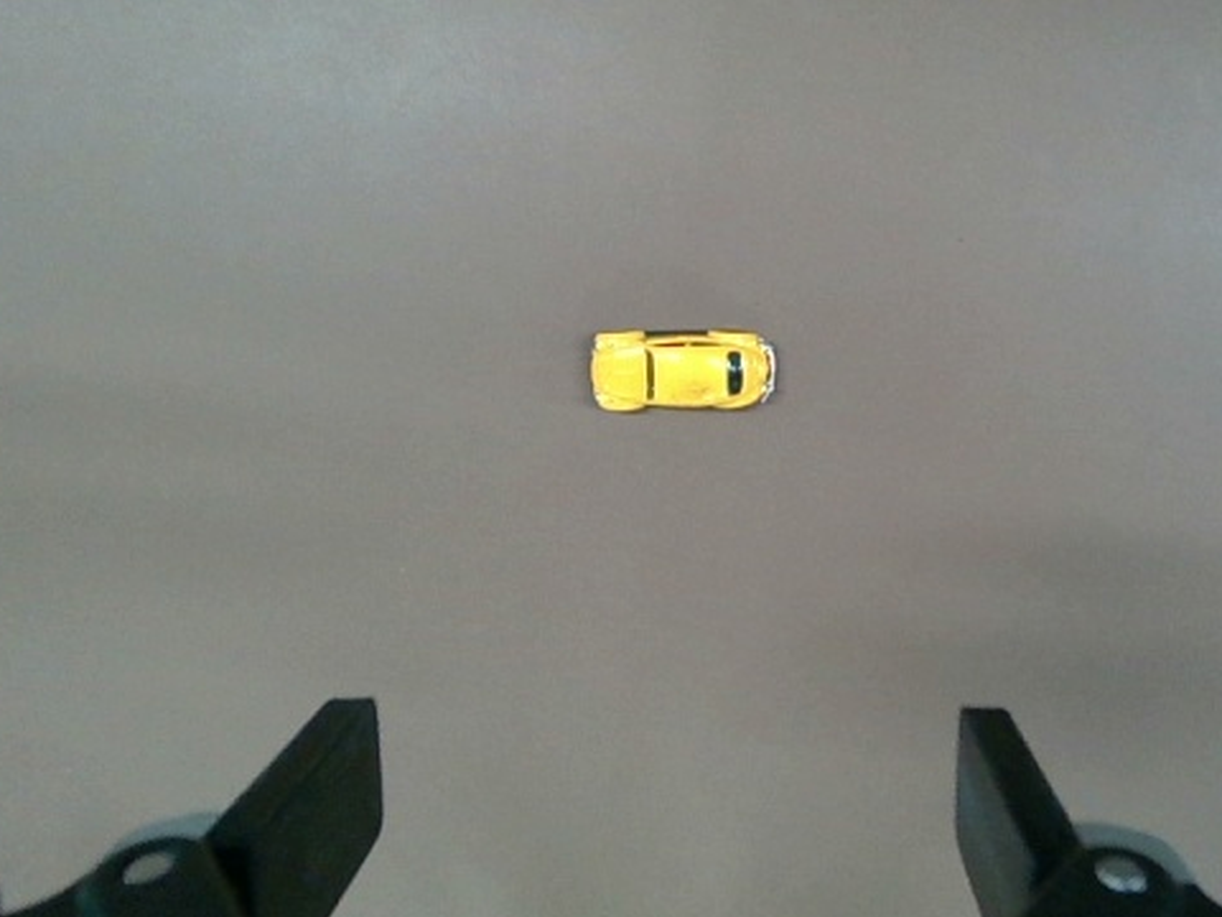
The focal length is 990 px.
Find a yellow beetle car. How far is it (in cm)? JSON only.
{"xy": [721, 370], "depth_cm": 57.1}
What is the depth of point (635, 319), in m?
0.603
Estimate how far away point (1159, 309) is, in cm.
59.3
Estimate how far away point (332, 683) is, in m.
0.641
